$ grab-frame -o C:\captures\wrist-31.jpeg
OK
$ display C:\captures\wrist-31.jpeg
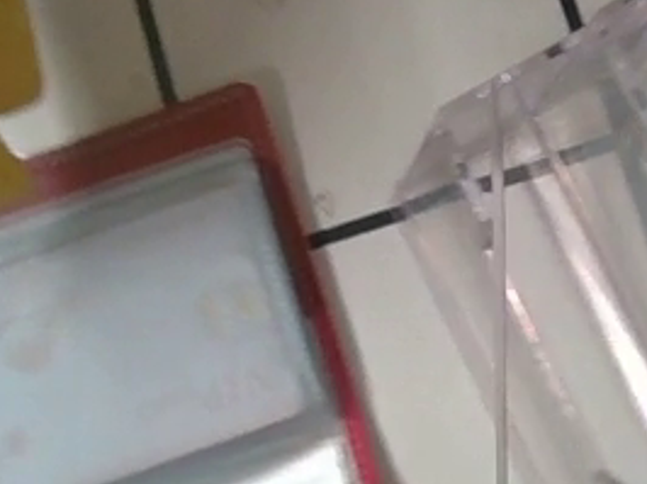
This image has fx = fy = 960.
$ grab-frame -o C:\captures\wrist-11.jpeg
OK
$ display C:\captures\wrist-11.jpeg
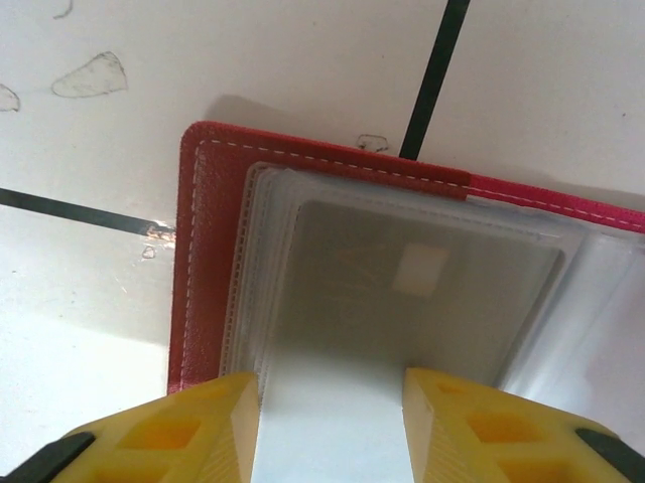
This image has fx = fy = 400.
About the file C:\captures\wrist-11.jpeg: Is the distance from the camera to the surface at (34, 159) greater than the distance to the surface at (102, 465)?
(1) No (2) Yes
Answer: (2)
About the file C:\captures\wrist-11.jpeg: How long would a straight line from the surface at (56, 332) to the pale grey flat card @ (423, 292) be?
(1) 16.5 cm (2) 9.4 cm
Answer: (2)
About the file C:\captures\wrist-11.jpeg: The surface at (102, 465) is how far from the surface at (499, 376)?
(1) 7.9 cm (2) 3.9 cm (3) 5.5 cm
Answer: (1)
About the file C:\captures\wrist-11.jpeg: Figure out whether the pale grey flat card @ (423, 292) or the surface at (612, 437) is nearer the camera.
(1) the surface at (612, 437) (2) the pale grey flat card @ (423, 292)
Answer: (1)
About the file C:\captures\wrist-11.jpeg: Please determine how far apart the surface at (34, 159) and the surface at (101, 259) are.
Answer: 2.5 cm.
